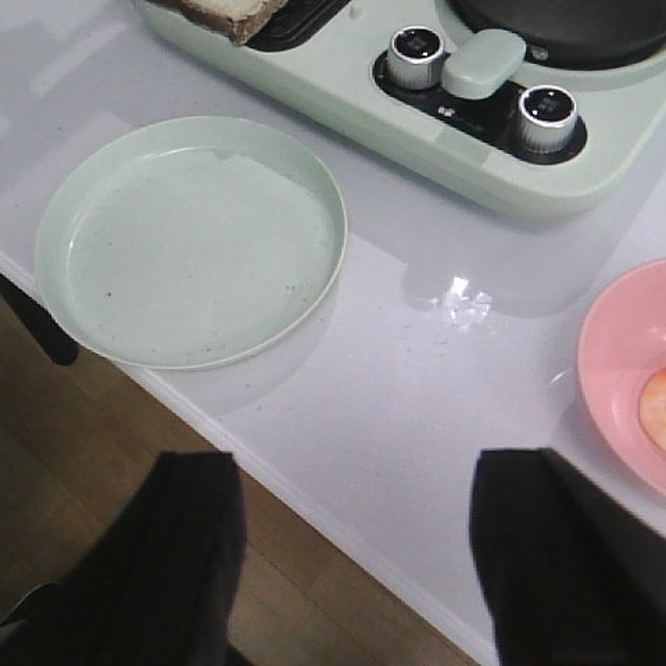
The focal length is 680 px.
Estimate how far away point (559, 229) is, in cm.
43.0
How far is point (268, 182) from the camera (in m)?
0.446
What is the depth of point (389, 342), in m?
0.394
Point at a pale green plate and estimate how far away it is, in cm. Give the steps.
Position in the image: (193, 242)
Endpoints: (36, 242), (344, 242)
Size in pixels = 344 - 36 = 308 px
Actual size ≈ 18.4 cm
Distance = focal length · actual size / size in pixels = 680 · 18.4 / 308 = 40.6 cm
